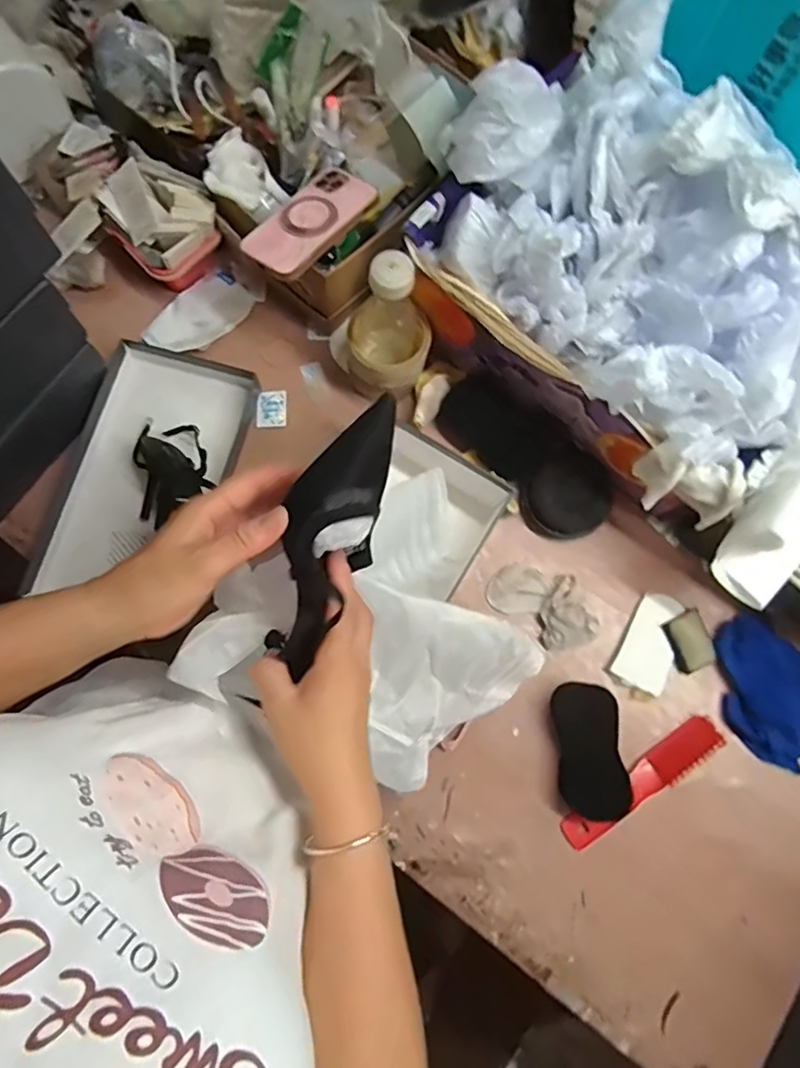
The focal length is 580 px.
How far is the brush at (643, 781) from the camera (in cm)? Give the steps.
Opposite edges: (567, 842), (716, 726)
Physical size parallel to the image plane ~ 19.3 cm
Size in pixels = sqrt((716 - 567)**2 + (842 - 726)**2) = 189 px
Distance from the camera = focal length * physical size / size in pixels = 580 * 19.3 / 189 = 59.2 cm
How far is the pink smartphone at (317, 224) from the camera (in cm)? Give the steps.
Opposite edges: (260, 267), (356, 177)
Physical size parallel to the image plane ~ 13.4 cm
Size in pixels = sqrt((356 - 260)**2 + (267 - 177)**2) = 132 px
Distance from the camera = focal length * physical size / size in pixels = 580 * 13.4 / 132 = 58.9 cm
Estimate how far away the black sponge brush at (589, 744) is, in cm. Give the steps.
Opposite edges: (576, 682), (600, 822)
Physical size parallel to the image plane ~ 14.3 cm
Size in pixels = sqrt((600 - 576)**2 + (822 - 682)**2) = 142 px
Distance from the camera = focal length * physical size / size in pixels = 580 * 14.3 / 142 = 58.4 cm
